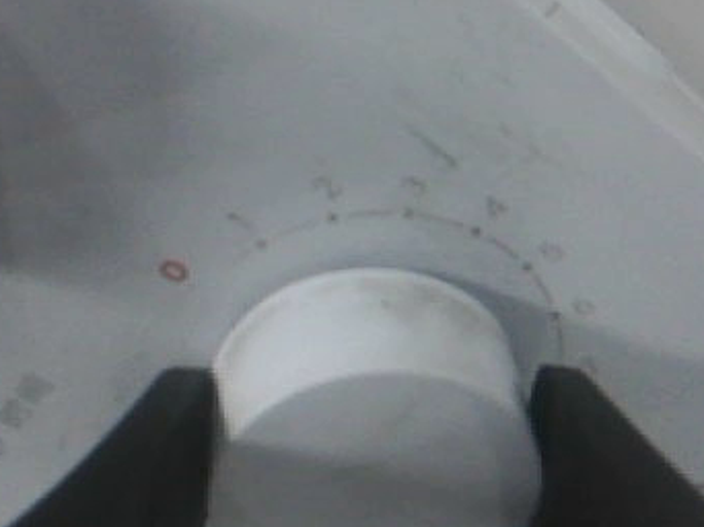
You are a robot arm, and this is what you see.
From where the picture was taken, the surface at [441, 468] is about 110 millimetres away.
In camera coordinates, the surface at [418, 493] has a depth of 111 millimetres.
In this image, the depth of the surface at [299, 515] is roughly 111 millimetres.
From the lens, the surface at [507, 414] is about 107 millimetres away.
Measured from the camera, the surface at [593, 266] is 119 millimetres away.
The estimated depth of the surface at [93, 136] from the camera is 102 millimetres.
